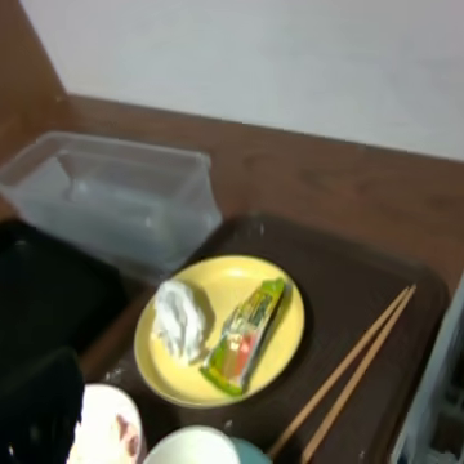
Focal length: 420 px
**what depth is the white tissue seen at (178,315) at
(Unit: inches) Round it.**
18 inches.

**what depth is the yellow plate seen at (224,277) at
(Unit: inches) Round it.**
20 inches.

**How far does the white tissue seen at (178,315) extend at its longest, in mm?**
86 millimetres.

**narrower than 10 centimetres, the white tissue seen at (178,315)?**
Yep.

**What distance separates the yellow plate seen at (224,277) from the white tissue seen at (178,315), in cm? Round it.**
8 centimetres.

